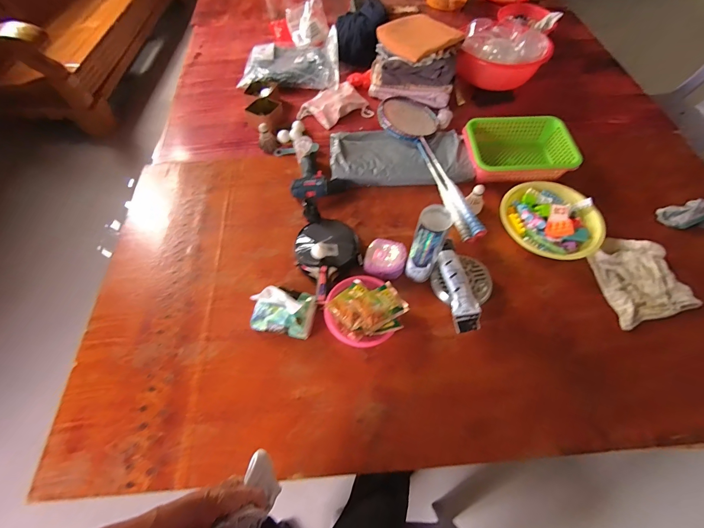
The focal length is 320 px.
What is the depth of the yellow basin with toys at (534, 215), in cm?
86.3
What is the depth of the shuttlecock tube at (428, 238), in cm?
73.8
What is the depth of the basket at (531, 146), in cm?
99.1
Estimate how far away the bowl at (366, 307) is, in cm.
74.3
